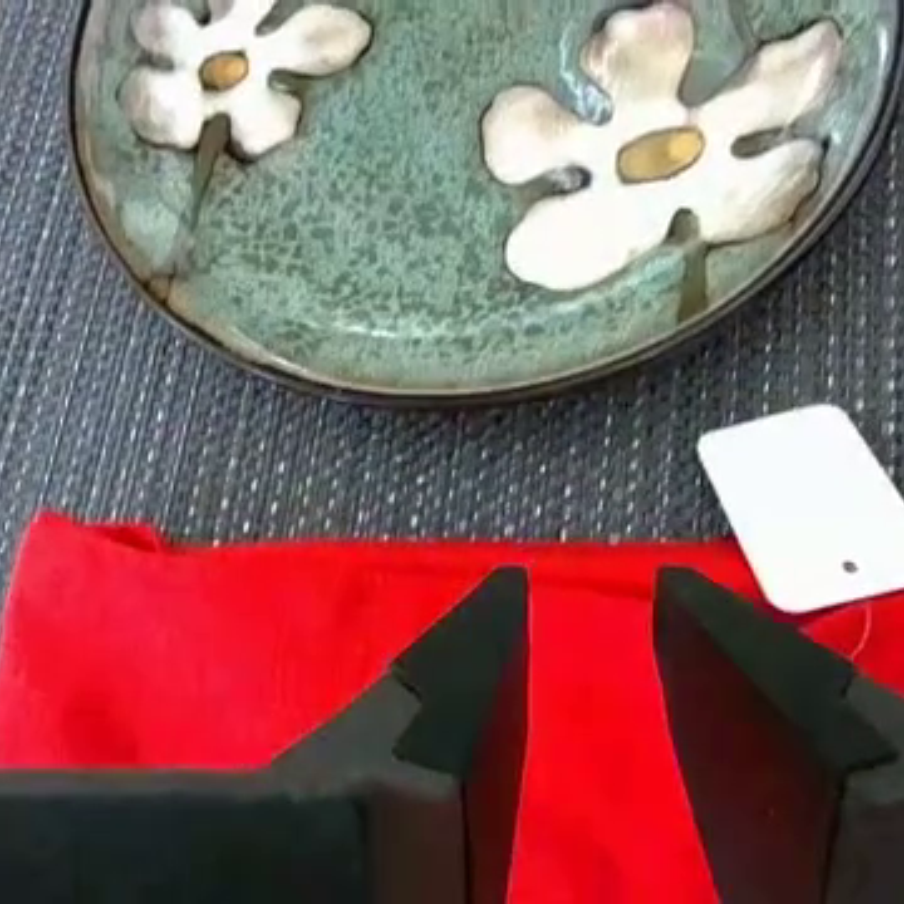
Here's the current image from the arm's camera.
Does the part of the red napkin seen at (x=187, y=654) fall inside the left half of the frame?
yes
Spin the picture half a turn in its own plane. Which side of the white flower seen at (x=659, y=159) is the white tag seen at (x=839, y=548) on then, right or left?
left
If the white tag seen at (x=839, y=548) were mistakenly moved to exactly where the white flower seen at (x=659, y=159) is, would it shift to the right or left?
left
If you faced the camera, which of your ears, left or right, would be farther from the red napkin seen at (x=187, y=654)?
left
